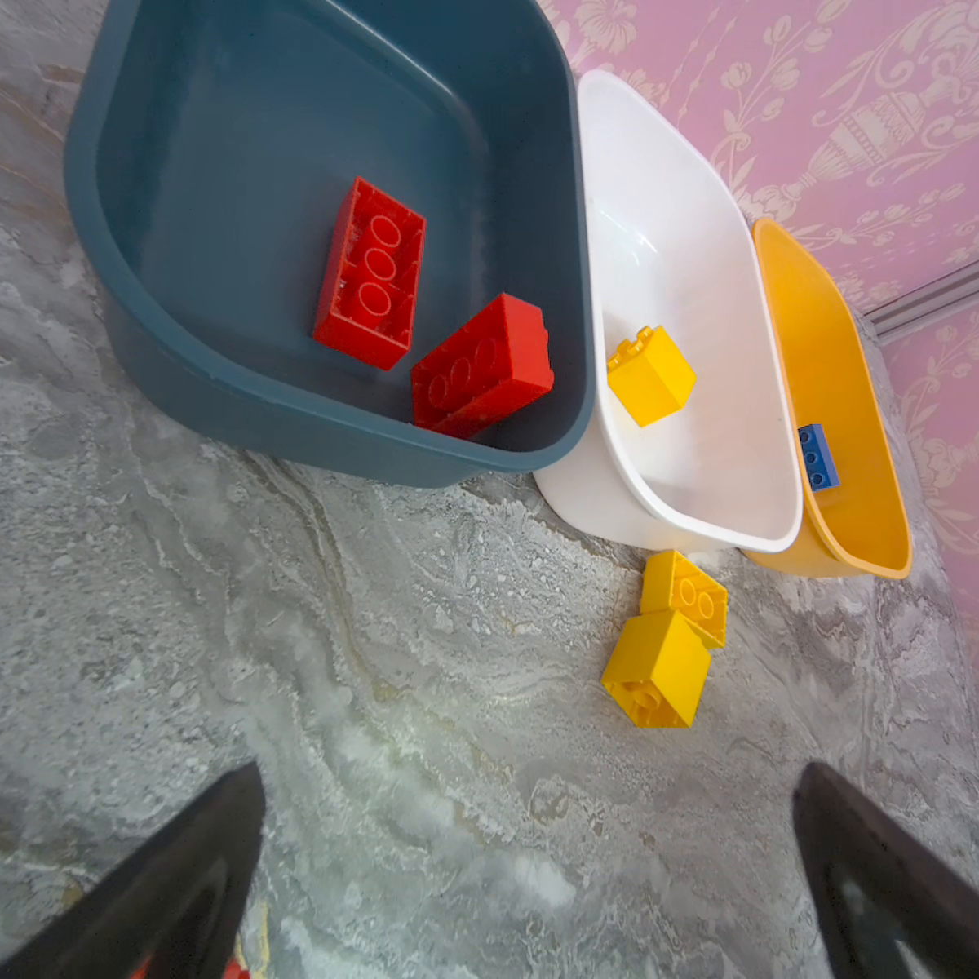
(1) Which way should the gripper move sideways to get away from the white tub located at <684, 484>, left or right?
Solution: Left.
(2) Looking at this photo, which direction (right or left) should the gripper shift to avoid the yellow lego located at <652, 378>?
Solution: Left.
(3) Does 0.4 m of forward motion undershoot the white tub located at <684, 484>, in terms of where the gripper's fingertips end up?
Solution: No.
